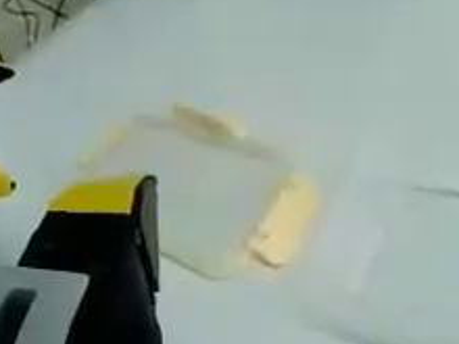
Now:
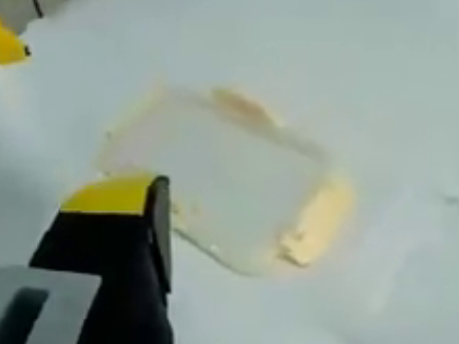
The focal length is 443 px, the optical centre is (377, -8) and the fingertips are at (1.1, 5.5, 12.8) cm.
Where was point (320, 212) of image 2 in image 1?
[284, 212]
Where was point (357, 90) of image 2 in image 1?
[313, 96]
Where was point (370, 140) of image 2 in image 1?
[328, 140]
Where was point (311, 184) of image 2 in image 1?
[274, 187]
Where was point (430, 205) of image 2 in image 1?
[393, 193]
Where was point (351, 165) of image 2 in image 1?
[313, 164]
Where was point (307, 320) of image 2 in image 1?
[283, 314]
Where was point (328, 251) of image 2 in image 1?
[297, 248]
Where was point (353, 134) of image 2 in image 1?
[312, 136]
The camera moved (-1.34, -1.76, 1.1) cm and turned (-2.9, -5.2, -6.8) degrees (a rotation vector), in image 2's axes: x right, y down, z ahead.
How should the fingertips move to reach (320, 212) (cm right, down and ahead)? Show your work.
Match in image 1: (284, 212)
Lens distortion: large, but it mostly cancels out here
Without the rotation = (284, 212) rotated by (2.9, 5.2, 6.8) degrees = (304, 172)
Shift in y = 172 − 212 = -40 px
Pixels from centre = 172 − (-8) = 180 px
Depth = (focal length × move down − pixels from centre × move ahead) ÷ shift = (443 × (-1.76) − 180 × 1.1) ÷ (-40) = (-779.68 − 198) ÷ (-40) = -977.68 ÷ (-40) = 24.4 cm
Right of the camera ≈ -3.5 cm
Down from the camera ≈ 13.4 cm
Offset = (right, down, depth) − fingertips = (-3.5, 13.4, 24.4) − (1.1, 5.5, 12.8) = (-4.6, 7.9, 11.6) cm
Between the fingers? no
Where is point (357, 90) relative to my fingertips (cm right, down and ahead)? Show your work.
Match in image 1: (313, 96)
Lens distortion: small
Without the rotation = (313, 96) rotated by (2.9, 5.2, 6.8) degrees = (344, 66)
Shift in y = 66 − 90 = -24 px
Pixels from centre = 66 − (-8) = 74 px
Depth = (focal length × move down − pixels from centre × move ahead) ÷ shift = (443 × (-1.76) − 74 × 1.1) ÷ (-24) = (-779.68 − 81.4) ÷ (-24) = -861.08 ÷ (-24) = 35.9 cm
Right of the camera ≈ -1.6 cm
Down from the camera ≈ 8.2 cm
Offset = (right, down, depth) − fingertips = (-1.6, 8.2, 35.9) − (1.1, 5.5, 12.8) = (-2.7, 2.7, 23.1) cm
Between the fingers? no
